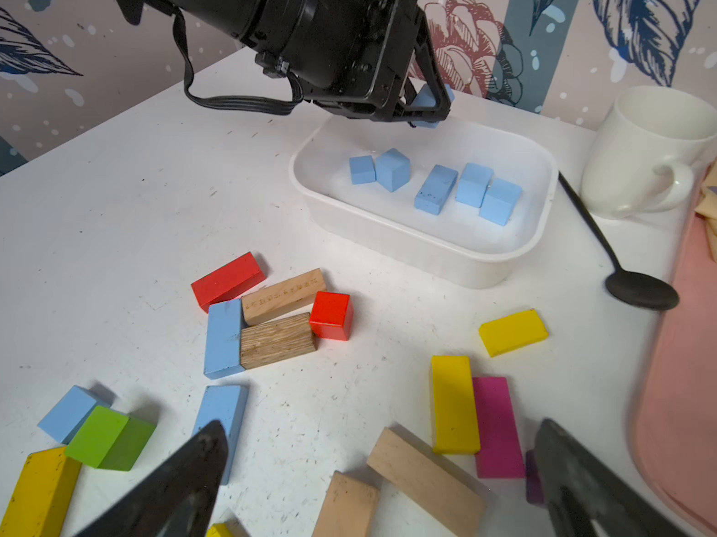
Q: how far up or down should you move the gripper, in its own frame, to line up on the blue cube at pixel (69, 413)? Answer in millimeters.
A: 111 millimeters down.
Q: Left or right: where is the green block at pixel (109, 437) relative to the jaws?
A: Left.
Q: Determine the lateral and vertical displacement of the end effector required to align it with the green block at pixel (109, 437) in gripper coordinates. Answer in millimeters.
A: 184 millimeters left; 104 millimeters down.
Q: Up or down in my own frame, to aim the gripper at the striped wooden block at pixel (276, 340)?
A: Down.
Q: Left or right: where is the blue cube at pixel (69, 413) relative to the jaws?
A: Left.
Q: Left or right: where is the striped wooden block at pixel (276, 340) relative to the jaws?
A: Left.
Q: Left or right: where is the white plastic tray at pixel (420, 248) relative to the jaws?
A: Right.
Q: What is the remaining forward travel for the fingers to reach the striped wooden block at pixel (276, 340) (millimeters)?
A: Roughly 139 millimeters.
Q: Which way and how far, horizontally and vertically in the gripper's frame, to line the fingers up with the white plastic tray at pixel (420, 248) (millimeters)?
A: 32 millimeters right; 22 millimeters down.
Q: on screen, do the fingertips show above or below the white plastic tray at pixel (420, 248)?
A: Below.
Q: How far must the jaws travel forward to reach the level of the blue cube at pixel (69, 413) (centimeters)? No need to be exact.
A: Roughly 9 centimeters.
